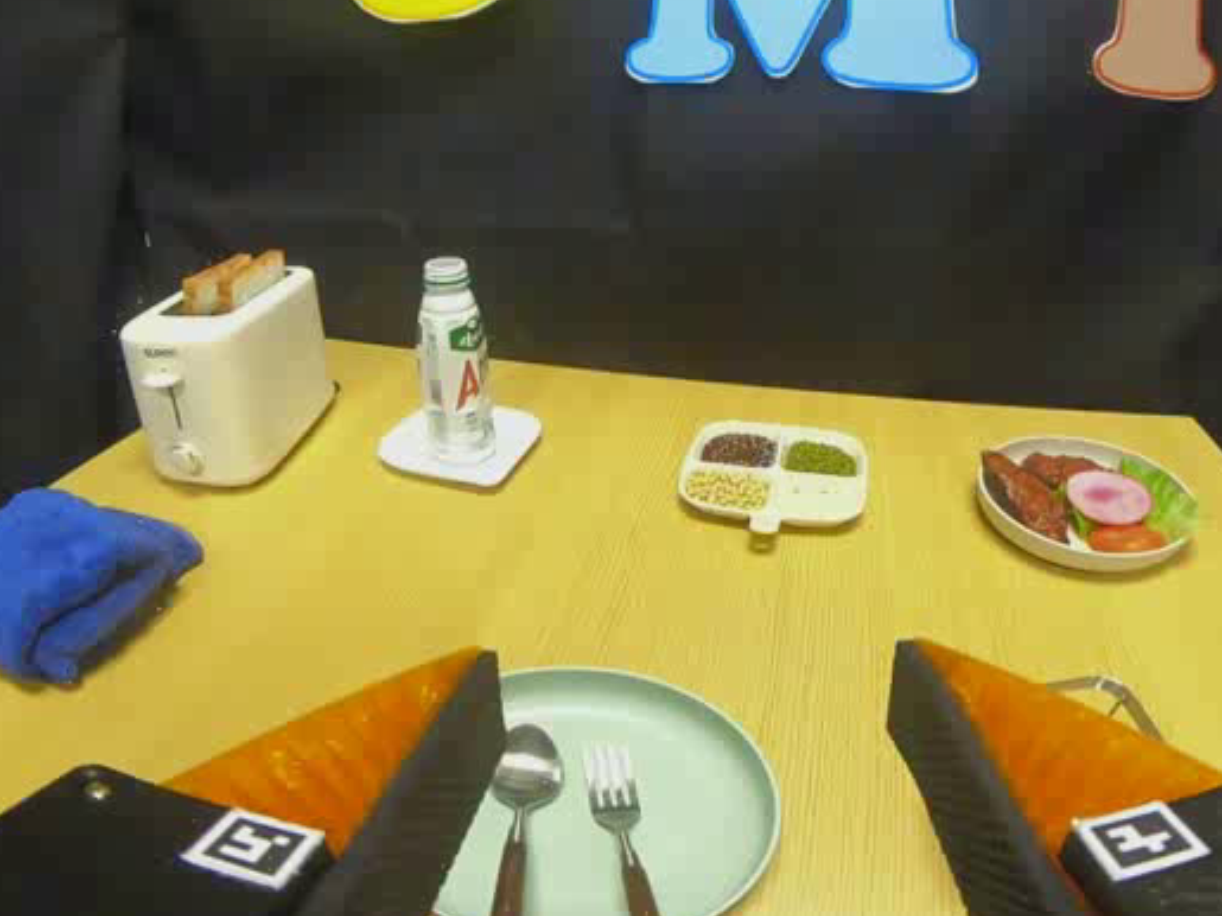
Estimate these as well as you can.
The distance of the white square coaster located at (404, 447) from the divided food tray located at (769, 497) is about 34.0 cm.
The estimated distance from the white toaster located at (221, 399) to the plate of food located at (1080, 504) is 73.1 cm.
